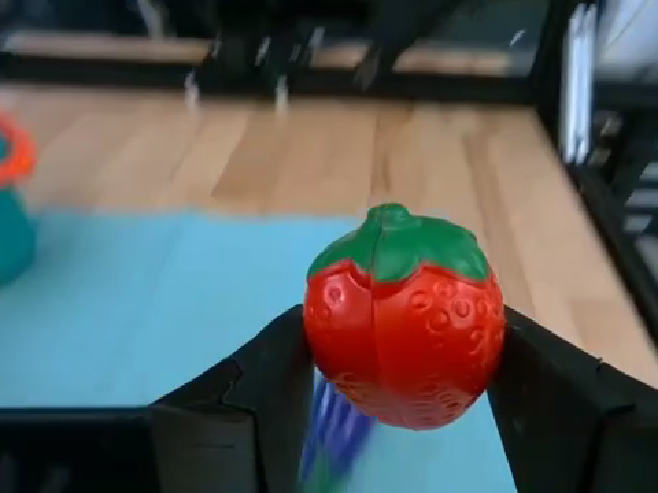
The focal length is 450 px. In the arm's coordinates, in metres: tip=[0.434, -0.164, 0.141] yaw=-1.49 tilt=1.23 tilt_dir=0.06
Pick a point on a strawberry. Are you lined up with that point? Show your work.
Strawberry: at (403, 318)
Where the gripper would land, going straight down: (401, 329)
Offset right in the picture ≈ -0.004 m
Offset up in the picture ≈ -0.020 m, ignoring height (the point only appears above the landing spot because of the viewpoint)
Picture right, in the arm's axes = (cos(yaw), sin(yaw)) = (cos(-1.49), sin(-1.49)) = (0.081, -0.997)
Picture up, in the arm's axes = (-sin(yaw), cos(yaw)) = (0.997, 0.081)
Move = offset right × picture right + offset up × picture up = -0.004 × (0.081, -0.997) + (-0.020) × (0.997, 0.081) = (-0.020, 0.002) m
New position = tip + move = (0.434, -0.164) + (-0.020, 0.002) = (0.414, -0.162) m
Length of the move = √((-0.020)² + 0.002²) = 0.02010 m
Lined up (within 0.02 m)? 0.02010 ≥ 0.02, so no
